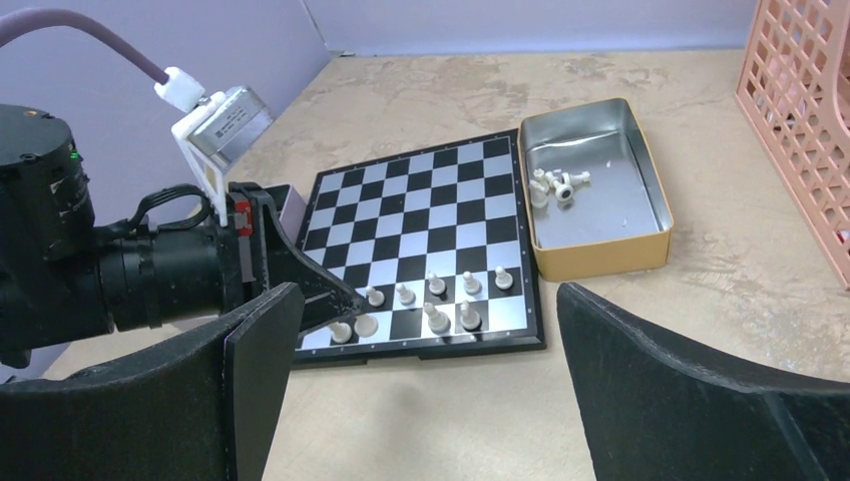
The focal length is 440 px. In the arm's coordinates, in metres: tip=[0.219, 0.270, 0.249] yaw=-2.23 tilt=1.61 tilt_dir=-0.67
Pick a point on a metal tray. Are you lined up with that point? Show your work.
Metal tray: at (601, 263)
Where the gripper would land if lowered vertically: (536, 469)
Gap right in the image ≈ 0.084 m
Gap up in the image ≈ 0.151 m
Image right, in the arm's axes = (cos(yaw), sin(yaw)) = (cos(-2.23), sin(-2.23)) = (-0.612, -0.790)
Image up, in the arm's axes = (-sin(yaw), cos(yaw)) = (0.790, -0.612)
Move = gap right × image right + gap up × image up = 0.084 × (-0.612, -0.790) + 0.151 × (0.790, -0.612) = (0.068, -0.159) m
New position = tip + move = (0.219, 0.270) + (0.068, -0.159) = (0.287, 0.111) m
Distance to move = √(0.068² + (-0.159)²) = 0.173 m
Lined up (within 0.02 m)? 0.173 ≥ 0.02, so no
